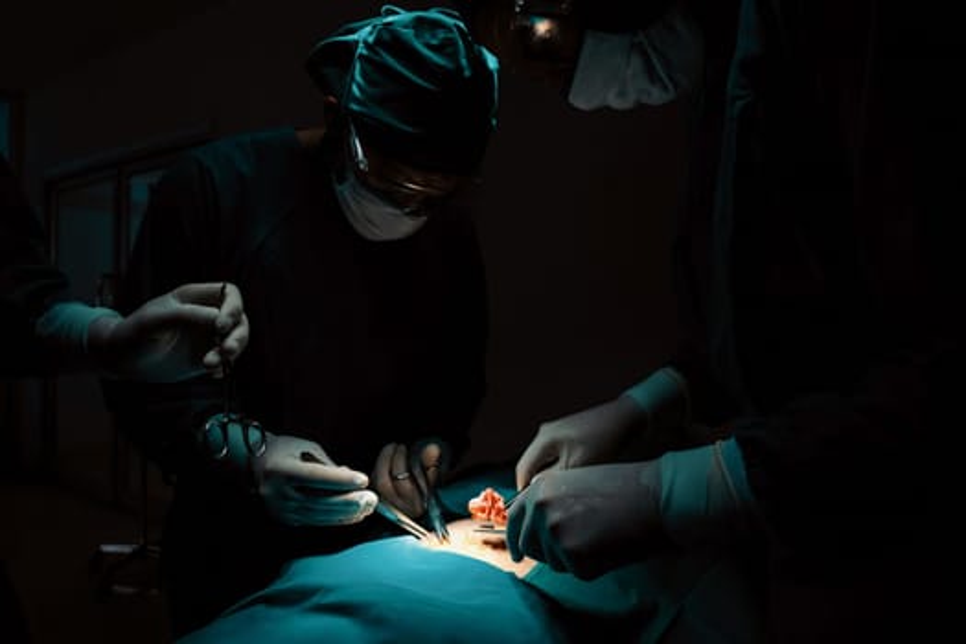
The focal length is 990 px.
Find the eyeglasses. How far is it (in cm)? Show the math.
Position in the image: (400, 179)
Edges: (350, 153), (446, 199)
Size in the image = √((446 − 350)² + (199 − 153)²) = 106 px
Physical size ≈ 12.1 cm
Distance from the camera = focal length × physical size ÷ size in the image = 990 × 12.1 ÷ 106 = 113.0 cm
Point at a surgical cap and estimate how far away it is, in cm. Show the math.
Position in the image: (413, 87)
Edges: (328, 37), (490, 133)
Size in the image = √((490 − 328)² + (133 − 37)²) = 188 px
Physical size ≈ 21.0 cm
Distance from the camera = focal length × physical size ÷ size in the image = 990 × 21.0 ÷ 188 = 110.6 cm
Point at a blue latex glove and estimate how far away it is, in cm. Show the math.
Position in the image: (630, 510)
Edges: (506, 534), (746, 488)
Size in the image = √((746 − 506)² + (534 − 488)²) = 244 px
Physical size ≈ 20.8 cm
Distance from the camera = focal length × physical size ÷ size in the image = 990 × 20.8 ÷ 244 = 84.4 cm
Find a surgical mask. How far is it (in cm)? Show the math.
Position in the image: (374, 212)
Edges: (333, 184), (411, 234)
Size in the image = √((411 − 333)² + (234 − 184)²) = 93 px
Physical size ≈ 11.2 cm
Distance from the camera = focal length × physical size ÷ size in the image = 990 × 11.2 ÷ 93 = 119.2 cm
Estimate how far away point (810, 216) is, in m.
0.797
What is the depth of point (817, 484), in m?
0.741
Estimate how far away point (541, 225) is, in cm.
153.5
